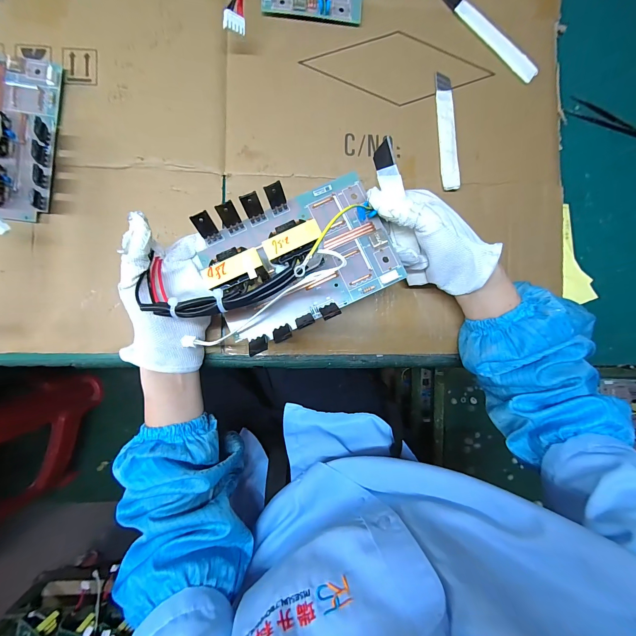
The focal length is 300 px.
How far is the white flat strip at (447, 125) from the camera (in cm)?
34.4
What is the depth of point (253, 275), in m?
0.219
